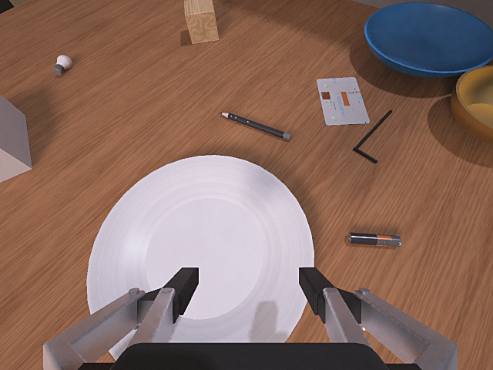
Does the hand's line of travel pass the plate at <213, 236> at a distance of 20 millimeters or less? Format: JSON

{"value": false}

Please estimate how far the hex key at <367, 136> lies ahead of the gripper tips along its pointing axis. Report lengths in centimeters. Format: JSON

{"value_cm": 13.8}

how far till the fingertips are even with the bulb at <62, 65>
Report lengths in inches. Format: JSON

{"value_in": 9.0}

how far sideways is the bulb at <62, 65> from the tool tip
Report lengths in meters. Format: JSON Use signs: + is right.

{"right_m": -0.291}

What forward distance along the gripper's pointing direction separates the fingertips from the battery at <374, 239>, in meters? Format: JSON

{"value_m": 0.072}

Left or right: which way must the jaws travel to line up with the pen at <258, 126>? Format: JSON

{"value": "right"}

